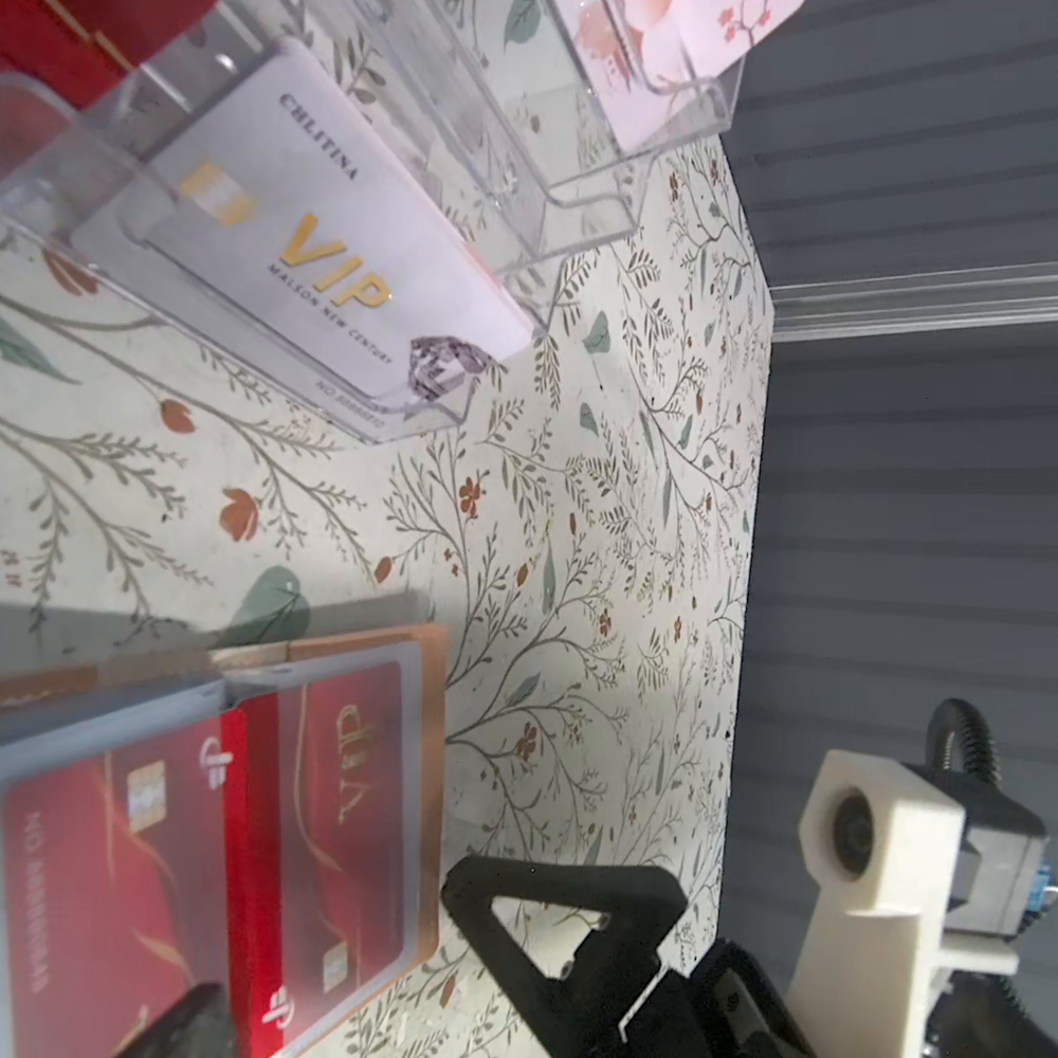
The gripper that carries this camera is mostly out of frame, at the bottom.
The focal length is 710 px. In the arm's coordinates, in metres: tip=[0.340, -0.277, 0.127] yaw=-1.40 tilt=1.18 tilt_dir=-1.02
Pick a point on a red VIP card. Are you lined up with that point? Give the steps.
Red VIP card: pixel (113, 827)
Spot straight below the gripper: (129, 893)
Gap right in the picture ≈ -0.002 m
Gap up in the picture ≈ 0.013 m
Picture right, in the arm's axes = (cos(yaw), sin(yaw)) = (cos(-1.40), sin(-1.40)) = (0.170, -0.985)
Picture up, in the arm's axes = (-sin(yaw), cos(yaw)) = (0.985, 0.170)
Move = gap right × picture right + gap up × picture up = -0.002 × (0.170, -0.985) + 0.013 × (0.985, 0.170) = (0.012, 0.004) m
New position = tip + move = (0.340, -0.277) + (0.012, 0.004) = (0.352, -0.273) m
Distance to move = √(0.012² + 0.004²) = 0.013 m
Lined up (within 0.02 m)? 0.013 < 0.02, so yes
